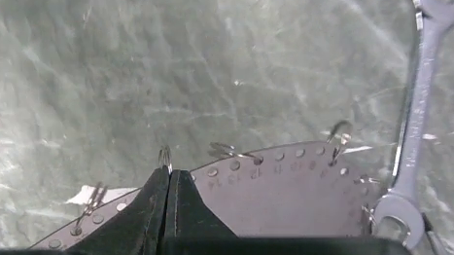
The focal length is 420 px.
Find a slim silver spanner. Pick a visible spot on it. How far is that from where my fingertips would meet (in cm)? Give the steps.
Where the fingertips would meet: at (173, 180), depth: about 14.9 cm
Slim silver spanner: at (437, 15), depth: about 25.8 cm
Forward = object depth - fingertip depth = 25.8 - 14.9 = 10.9 cm
Right of the fingertips: about 15.9 cm
Down from the fingertips: about -8.8 cm
Straight-line distance = sqrt(forward^2 + right^2 + down^2) = sqrt(10.9^2 + 15.9^2 + (-8.8)^2) = 21.2 cm
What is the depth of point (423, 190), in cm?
24.4
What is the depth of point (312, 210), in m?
0.235
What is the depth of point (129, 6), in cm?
24.3
